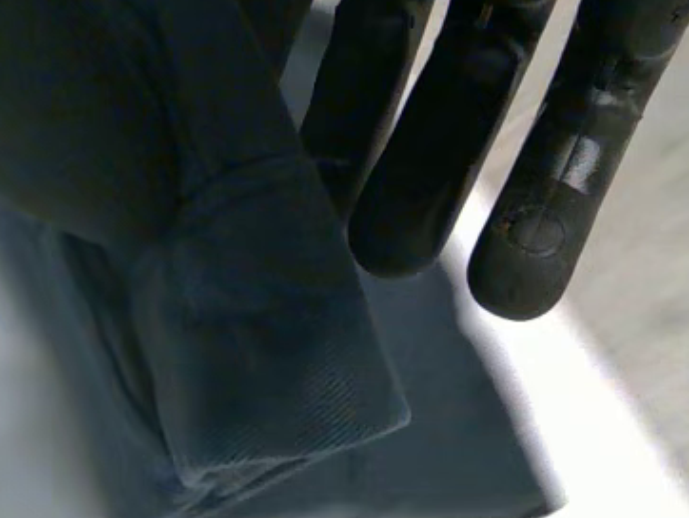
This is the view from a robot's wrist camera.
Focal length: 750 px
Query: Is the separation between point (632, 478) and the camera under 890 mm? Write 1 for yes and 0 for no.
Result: 1
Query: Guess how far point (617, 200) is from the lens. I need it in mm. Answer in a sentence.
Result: In this image, the depth of point (617, 200) is roughly 615 mm.
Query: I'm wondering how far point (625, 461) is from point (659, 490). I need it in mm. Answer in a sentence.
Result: The real-world distance between point (659, 490) and point (625, 461) is approximately 32 mm.
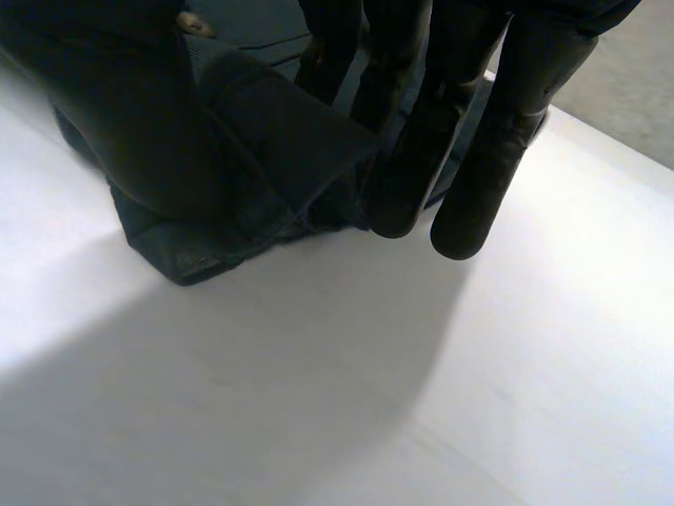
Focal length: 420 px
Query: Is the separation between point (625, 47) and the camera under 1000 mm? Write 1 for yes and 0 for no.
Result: 1
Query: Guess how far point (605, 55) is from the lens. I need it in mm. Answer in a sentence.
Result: In this image, the depth of point (605, 55) is roughly 474 mm.
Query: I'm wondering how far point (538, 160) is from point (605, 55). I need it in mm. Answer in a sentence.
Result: The real-world distance between point (605, 55) and point (538, 160) is approximately 242 mm.
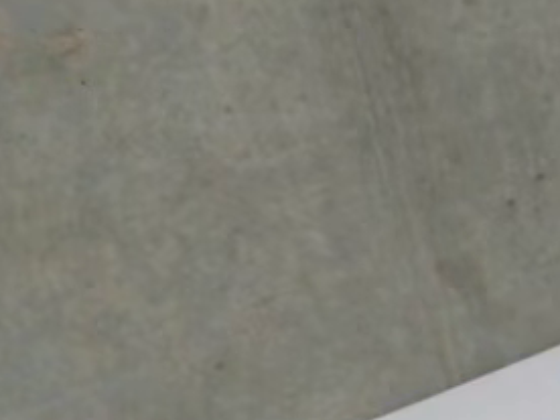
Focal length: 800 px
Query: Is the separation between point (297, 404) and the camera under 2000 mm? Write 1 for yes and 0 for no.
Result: 1
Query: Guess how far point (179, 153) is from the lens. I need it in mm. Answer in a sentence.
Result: In this image, the depth of point (179, 153) is roughly 701 mm.
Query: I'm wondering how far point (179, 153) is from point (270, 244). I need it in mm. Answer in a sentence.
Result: The real-world distance between point (270, 244) and point (179, 153) is approximately 115 mm.
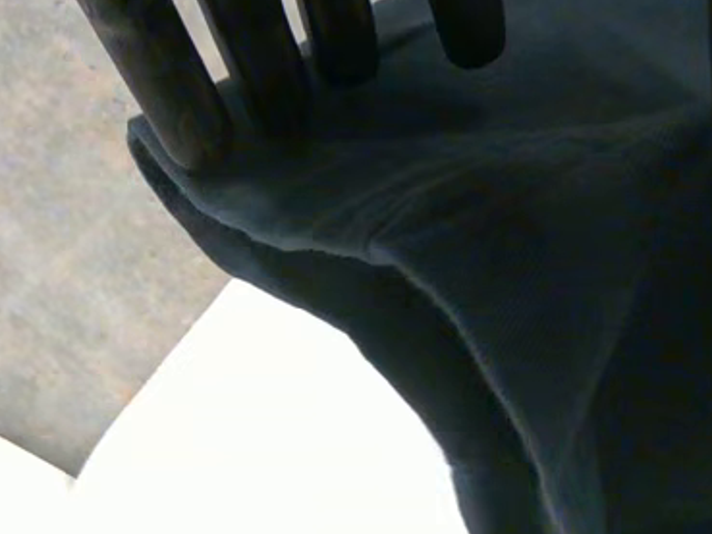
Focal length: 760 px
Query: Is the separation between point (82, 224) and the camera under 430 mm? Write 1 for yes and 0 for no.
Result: 0
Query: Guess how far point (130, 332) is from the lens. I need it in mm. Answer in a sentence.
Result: In this image, the depth of point (130, 332) is roughly 699 mm.
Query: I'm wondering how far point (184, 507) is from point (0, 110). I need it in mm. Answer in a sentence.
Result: The real-world distance between point (0, 110) and point (184, 507) is approximately 379 mm.
